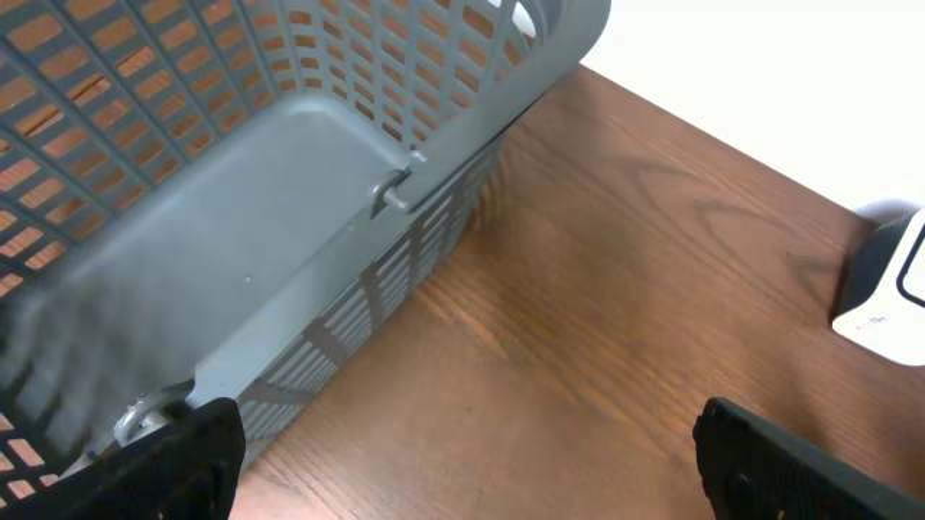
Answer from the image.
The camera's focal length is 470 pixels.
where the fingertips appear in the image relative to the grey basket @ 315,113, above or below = below
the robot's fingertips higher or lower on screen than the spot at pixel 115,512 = higher
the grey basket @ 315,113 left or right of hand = left
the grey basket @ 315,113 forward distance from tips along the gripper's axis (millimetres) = 418
